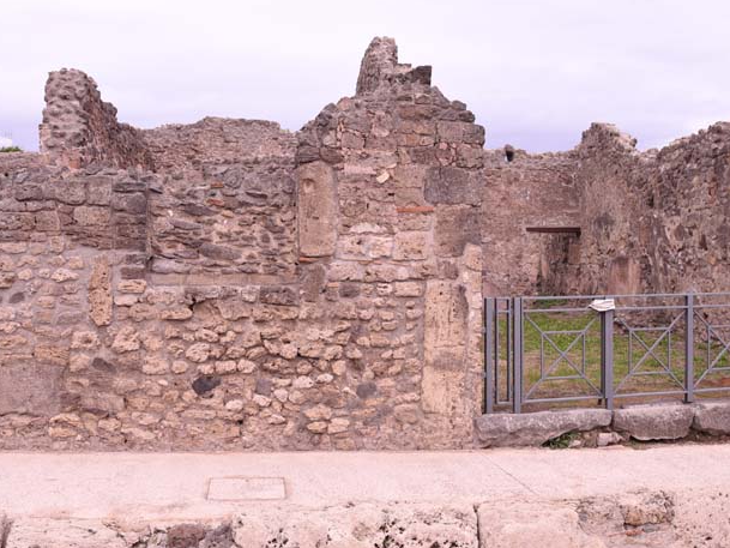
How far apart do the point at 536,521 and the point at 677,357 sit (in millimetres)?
5211

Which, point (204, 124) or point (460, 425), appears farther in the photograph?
point (204, 124)

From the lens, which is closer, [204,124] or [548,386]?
[548,386]

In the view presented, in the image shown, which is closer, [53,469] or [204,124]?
[53,469]

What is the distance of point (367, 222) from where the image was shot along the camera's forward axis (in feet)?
20.8

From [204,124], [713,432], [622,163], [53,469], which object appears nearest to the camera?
[53,469]

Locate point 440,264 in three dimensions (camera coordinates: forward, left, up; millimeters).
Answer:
(6364, -599, 76)

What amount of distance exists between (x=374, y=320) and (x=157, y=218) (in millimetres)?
1813

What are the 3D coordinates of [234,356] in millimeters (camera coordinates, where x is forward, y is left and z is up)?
(6280, 973, -621)

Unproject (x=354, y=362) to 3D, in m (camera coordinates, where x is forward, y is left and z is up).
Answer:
(6.32, 0.08, -0.68)

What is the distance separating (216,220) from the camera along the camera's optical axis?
638 cm

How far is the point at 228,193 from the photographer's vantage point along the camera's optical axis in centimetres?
638

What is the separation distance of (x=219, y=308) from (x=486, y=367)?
2.18 meters

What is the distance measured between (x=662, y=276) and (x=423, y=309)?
262 inches

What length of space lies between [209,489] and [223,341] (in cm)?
139

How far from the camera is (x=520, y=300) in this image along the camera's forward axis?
650 centimetres

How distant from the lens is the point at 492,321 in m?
6.60

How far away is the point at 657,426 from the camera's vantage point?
21.9ft

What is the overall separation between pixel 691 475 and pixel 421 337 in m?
2.22

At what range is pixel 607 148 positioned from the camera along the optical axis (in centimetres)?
1508

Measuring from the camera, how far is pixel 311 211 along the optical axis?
6282mm

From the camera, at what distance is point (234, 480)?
5.40 m

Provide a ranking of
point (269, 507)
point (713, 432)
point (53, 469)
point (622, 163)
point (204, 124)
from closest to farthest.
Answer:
point (269, 507), point (53, 469), point (713, 432), point (622, 163), point (204, 124)
